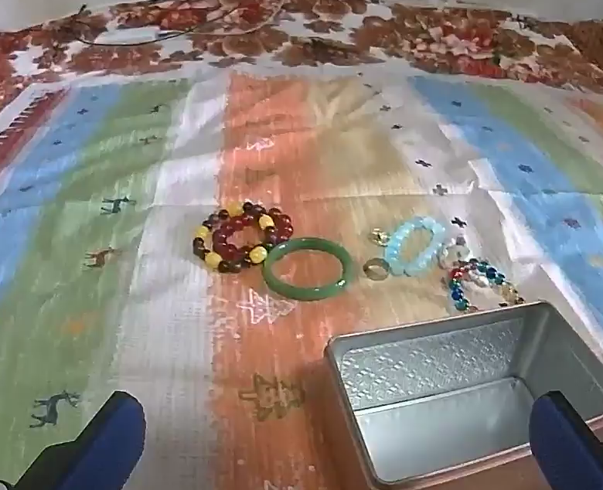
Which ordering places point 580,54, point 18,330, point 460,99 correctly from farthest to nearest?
point 580,54, point 460,99, point 18,330

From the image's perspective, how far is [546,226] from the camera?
451mm

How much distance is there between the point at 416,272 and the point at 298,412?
6.61 inches

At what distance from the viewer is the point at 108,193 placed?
473 millimetres

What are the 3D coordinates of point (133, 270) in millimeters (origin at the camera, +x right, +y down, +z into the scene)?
(-140, 20, 377)

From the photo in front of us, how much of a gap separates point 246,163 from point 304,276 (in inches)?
7.89

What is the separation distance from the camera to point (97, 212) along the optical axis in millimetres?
446

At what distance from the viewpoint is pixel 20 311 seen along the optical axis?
1.089ft

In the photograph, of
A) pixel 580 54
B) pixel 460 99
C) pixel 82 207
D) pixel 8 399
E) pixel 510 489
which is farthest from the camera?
pixel 580 54

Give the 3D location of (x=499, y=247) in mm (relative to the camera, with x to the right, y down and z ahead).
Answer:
(182, 1, 414)

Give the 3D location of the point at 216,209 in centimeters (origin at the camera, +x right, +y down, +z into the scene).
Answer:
(-8.2, -3.5, 45.7)

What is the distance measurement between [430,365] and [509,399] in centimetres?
6.3

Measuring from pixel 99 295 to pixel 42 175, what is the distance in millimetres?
251

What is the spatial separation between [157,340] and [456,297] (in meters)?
0.228

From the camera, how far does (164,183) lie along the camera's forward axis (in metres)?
0.491

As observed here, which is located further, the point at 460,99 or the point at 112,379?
the point at 460,99

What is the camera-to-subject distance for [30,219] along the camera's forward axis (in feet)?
1.428

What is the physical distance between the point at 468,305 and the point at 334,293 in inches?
4.14

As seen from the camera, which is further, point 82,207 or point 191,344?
point 82,207

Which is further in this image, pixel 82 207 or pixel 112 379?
pixel 82 207

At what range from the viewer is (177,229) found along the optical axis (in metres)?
0.427

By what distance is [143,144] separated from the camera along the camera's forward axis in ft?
1.862

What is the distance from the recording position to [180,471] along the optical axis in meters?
0.234
